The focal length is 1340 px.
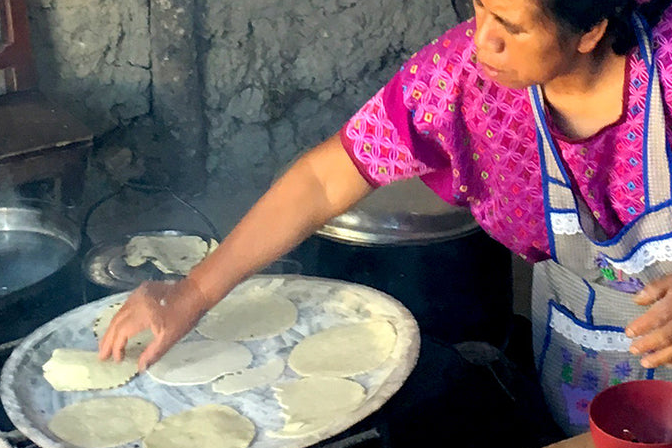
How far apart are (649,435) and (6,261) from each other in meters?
2.49

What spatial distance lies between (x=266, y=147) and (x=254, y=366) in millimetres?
2696

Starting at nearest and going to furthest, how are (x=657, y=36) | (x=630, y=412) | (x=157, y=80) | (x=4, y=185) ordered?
(x=630, y=412) < (x=657, y=36) < (x=4, y=185) < (x=157, y=80)

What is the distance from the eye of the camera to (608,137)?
105 inches

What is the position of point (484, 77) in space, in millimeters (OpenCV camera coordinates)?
(297, -291, 2688)

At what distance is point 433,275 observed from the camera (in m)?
3.61

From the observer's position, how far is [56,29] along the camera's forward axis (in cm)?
499

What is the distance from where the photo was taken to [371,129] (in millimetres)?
2747

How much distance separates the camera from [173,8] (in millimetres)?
5148

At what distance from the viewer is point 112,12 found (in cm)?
508

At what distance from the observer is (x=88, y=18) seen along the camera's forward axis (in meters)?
5.04

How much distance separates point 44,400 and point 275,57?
2.88m

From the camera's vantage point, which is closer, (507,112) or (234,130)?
(507,112)

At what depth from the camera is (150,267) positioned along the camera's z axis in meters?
3.66

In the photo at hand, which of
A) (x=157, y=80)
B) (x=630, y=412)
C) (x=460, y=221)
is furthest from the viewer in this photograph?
(x=157, y=80)

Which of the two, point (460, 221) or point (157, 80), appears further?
point (157, 80)

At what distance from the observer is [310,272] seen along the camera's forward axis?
395 centimetres

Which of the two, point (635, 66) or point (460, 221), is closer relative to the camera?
point (635, 66)

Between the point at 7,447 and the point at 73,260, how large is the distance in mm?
1079

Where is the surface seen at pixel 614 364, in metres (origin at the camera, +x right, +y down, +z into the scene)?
(0.65, 0.33, 3.10)

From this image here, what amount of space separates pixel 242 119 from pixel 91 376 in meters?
2.77

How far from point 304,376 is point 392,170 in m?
0.54

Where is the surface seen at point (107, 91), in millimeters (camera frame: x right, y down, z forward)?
(-868, -501, 5188)
